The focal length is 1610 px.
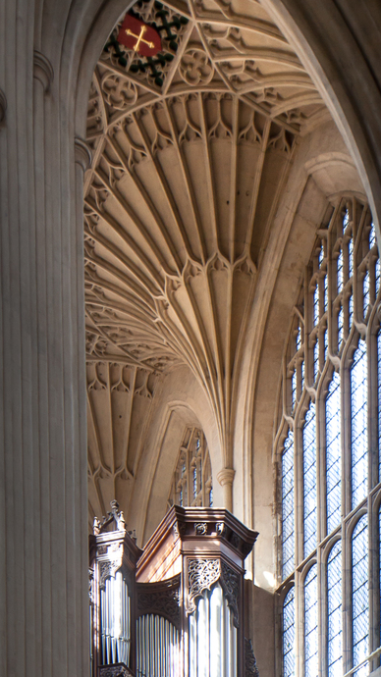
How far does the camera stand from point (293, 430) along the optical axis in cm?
1931

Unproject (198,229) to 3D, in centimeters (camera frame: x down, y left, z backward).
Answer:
(-136, -10, -2020)

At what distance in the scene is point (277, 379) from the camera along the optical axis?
2008 cm

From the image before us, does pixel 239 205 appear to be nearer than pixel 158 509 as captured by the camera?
Yes

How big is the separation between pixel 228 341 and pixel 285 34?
5.30 m

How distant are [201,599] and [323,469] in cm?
209

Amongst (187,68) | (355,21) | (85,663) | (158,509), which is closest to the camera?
(85,663)

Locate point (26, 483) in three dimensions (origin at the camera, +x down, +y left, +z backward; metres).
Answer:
(0.99, 1.13, -11.00)

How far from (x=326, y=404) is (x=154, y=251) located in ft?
11.1

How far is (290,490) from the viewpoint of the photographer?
1921cm

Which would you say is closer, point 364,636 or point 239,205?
point 364,636

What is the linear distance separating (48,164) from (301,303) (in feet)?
25.2

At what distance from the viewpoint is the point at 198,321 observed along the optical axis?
20.7 meters

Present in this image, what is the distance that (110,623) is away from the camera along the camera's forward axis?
1672 centimetres

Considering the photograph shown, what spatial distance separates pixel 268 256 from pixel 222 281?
2.42ft

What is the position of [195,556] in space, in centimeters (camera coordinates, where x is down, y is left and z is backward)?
(238, -6, -1745)

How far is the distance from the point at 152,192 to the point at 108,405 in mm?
4832

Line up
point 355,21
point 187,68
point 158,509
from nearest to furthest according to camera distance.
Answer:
point 355,21, point 187,68, point 158,509

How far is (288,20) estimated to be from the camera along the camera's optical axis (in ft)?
51.2

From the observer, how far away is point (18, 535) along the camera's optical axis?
424 inches

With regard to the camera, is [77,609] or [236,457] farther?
[236,457]

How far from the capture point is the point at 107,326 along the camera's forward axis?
22.0m

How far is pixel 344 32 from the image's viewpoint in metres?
15.3
